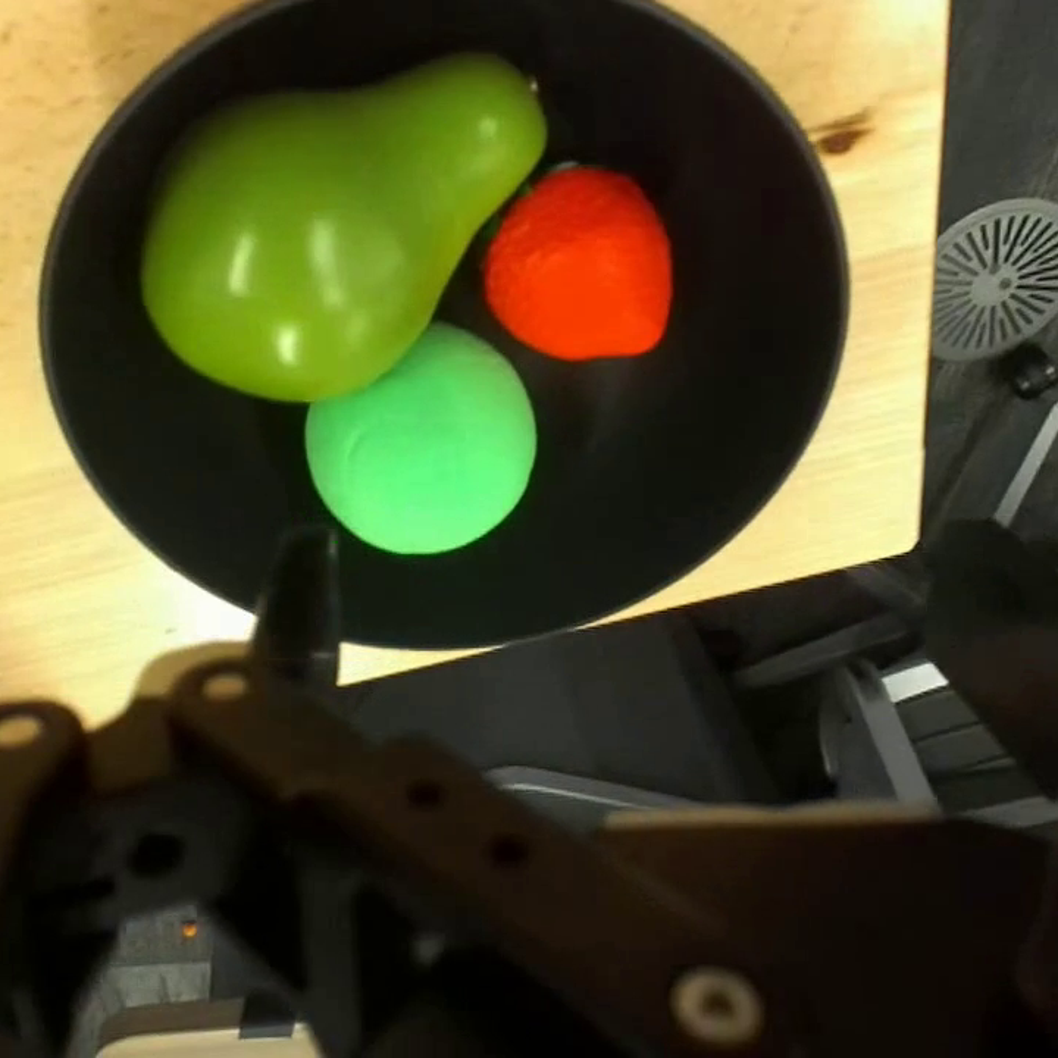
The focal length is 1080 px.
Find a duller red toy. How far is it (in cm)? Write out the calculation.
Location: (581, 274)
Edges: (578, 166), (578, 360)
Size in pixels = 360 - 166 = 194 px
Real size ≈ 4.4 cm
Depth = focal length × real size / size in pixels = 1080 × 4.4 / 194 = 24.5 cm
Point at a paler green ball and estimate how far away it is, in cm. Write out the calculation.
Location: (422, 448)
Edges: (330, 513), (525, 387)
Size in pixels = √((525 - 330)² + (513 - 387)²) = 232 px
Real size ≈ 5.8 cm
Depth = focal length × real size / size in pixels = 1080 × 5.8 / 232 = 27.0 cm
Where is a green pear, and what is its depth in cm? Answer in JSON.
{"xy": [301, 235], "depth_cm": 21.4}
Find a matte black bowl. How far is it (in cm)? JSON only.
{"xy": [714, 457], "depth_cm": 28.1}
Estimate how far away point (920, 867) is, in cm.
8.9
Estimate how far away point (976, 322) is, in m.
1.350
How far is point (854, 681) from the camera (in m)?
1.199
